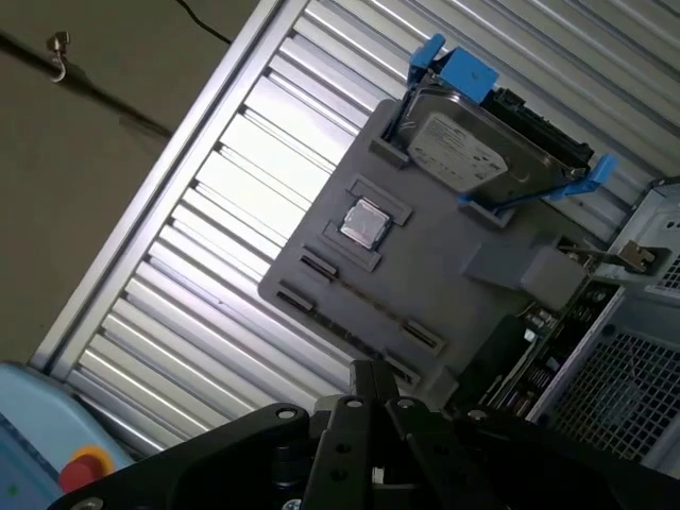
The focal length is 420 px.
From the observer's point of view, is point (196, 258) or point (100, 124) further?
point (100, 124)

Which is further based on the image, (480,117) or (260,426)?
(480,117)

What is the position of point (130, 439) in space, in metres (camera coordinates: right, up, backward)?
(-0.195, -0.166, -0.384)

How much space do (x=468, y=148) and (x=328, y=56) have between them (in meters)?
0.175

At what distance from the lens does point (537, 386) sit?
0.340m

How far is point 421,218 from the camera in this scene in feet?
1.194

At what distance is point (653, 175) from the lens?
1.211 feet

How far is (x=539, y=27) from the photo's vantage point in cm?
36.3

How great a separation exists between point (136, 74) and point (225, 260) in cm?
101.7

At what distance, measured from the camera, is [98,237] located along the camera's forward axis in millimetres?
1161

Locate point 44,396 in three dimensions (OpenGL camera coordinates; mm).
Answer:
(-249, -115, -348)

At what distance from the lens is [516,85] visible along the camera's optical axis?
0.366 metres

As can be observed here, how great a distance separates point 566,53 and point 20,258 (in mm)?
1379

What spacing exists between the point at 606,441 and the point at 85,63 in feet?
4.546

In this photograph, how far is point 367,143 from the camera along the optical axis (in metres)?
0.361

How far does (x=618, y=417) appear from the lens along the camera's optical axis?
0.254m

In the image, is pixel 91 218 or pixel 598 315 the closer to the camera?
pixel 598 315
